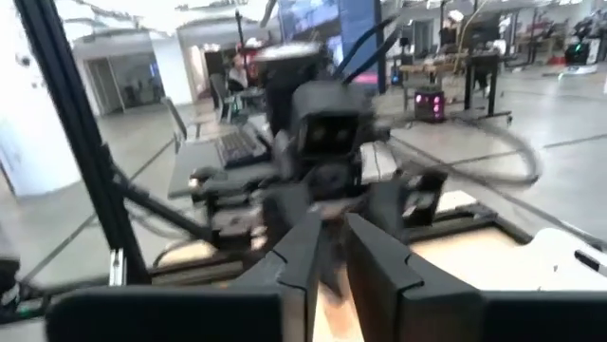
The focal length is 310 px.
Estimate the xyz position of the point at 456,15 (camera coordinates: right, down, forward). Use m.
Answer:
(2.089, -2.139, 4.178)

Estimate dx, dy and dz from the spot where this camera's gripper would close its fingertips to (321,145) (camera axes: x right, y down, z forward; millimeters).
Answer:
(2, -38, 117)

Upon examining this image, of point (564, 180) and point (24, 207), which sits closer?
point (564, 180)

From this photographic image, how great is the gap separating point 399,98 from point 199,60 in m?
3.44

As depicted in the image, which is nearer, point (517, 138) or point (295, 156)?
point (295, 156)

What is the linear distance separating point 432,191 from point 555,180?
121.77 inches

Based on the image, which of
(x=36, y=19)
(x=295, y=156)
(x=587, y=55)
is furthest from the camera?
(x=587, y=55)

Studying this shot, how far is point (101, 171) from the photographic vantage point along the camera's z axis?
48.7cm

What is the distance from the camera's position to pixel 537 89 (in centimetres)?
530.0

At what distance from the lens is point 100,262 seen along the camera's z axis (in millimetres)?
2292

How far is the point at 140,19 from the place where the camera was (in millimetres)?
4758

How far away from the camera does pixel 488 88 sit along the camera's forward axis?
4.46 meters

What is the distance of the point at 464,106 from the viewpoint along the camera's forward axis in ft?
15.53

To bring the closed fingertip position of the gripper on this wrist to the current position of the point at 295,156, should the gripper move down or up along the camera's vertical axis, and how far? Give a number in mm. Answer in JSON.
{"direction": "up", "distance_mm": 31}

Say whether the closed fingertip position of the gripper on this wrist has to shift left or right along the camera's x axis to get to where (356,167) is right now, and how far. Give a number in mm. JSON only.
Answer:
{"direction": "right", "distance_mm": 29}

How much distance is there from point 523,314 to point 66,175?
475.2 cm

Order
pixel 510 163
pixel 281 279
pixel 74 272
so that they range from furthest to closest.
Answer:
pixel 510 163, pixel 74 272, pixel 281 279

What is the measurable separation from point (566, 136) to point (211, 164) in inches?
161.94

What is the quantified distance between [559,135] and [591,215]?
1.91 meters

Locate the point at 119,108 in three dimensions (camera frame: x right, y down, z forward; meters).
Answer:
(-3.118, -1.071, 5.165)

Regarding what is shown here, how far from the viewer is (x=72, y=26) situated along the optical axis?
4.66 m

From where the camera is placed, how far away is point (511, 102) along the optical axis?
5.11m

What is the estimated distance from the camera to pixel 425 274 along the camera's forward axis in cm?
6.4

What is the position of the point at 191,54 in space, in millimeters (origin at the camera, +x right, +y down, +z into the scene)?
(-1805, -1882, 4913)

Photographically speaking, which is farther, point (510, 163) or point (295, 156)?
point (510, 163)

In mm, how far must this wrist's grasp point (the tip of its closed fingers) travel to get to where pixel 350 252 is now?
16

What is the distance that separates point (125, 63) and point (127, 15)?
2.329 ft
